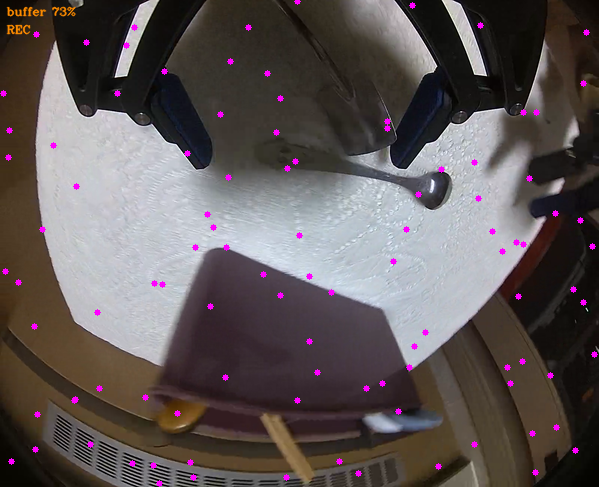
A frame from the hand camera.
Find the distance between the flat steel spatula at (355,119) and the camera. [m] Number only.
0.110
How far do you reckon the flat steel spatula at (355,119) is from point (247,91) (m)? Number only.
0.059
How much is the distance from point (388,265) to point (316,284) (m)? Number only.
0.060
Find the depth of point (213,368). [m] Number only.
0.080
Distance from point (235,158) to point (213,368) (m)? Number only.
0.107
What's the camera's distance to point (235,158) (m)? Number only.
0.120
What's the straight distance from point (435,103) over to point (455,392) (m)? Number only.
0.630
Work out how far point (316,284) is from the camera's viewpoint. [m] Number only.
0.175
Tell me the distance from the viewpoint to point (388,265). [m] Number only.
0.173
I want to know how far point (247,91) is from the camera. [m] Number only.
0.101
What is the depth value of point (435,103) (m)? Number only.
0.062
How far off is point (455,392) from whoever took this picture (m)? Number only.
0.367
